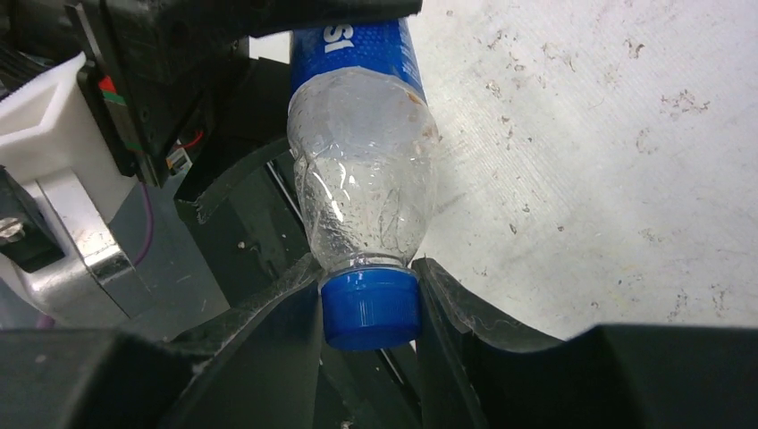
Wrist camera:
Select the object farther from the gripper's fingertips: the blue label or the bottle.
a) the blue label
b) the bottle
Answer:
a
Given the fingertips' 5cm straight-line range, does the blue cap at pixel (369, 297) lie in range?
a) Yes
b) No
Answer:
a
